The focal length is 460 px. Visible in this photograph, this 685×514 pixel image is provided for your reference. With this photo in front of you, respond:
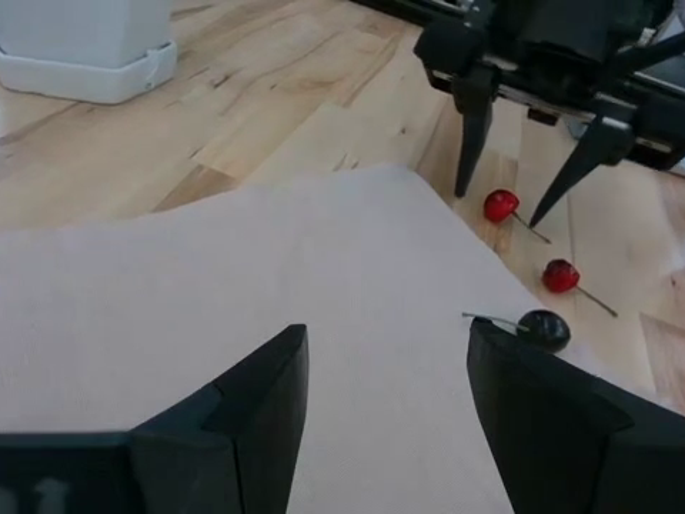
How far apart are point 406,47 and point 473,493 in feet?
1.69

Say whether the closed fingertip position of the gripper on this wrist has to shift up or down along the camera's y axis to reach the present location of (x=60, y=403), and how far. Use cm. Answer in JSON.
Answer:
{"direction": "down", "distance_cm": 3.4}

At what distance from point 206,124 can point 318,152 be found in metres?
0.08

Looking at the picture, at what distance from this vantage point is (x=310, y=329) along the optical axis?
0.729 feet

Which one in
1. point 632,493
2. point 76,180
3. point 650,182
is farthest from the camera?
point 650,182

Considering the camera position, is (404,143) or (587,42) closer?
(587,42)

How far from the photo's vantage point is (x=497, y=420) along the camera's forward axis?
0.290 feet

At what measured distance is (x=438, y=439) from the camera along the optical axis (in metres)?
0.20

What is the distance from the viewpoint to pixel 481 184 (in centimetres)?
36.5

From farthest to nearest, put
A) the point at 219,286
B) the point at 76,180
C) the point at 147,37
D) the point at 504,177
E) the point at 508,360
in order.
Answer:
the point at 504,177 → the point at 147,37 → the point at 76,180 → the point at 219,286 → the point at 508,360

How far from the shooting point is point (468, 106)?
32.9cm

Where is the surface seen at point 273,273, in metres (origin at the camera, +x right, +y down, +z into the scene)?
(-0.036, 0.009, 0.242)

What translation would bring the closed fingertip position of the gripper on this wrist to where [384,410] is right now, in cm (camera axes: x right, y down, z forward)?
(0.8, 4.6, 9.0)

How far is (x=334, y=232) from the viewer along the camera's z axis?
27.7 cm

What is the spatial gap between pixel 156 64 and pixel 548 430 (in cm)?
35.6

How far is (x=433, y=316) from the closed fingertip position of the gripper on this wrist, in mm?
143

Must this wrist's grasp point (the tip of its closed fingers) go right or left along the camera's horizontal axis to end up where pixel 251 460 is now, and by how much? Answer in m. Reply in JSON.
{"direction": "left", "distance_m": 0.023}

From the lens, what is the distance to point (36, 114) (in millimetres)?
294

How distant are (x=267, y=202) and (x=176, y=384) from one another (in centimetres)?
13.1

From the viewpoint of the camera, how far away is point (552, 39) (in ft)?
0.89

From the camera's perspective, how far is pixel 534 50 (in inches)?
11.50

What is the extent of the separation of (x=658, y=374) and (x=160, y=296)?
27.2cm

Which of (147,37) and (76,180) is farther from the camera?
(147,37)

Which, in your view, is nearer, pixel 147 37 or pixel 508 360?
pixel 508 360

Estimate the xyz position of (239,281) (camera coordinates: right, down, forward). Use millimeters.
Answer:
(-52, 13, 232)

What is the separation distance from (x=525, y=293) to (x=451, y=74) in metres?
0.16

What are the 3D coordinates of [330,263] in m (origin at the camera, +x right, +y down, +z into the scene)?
(-0.007, 0.004, 0.257)
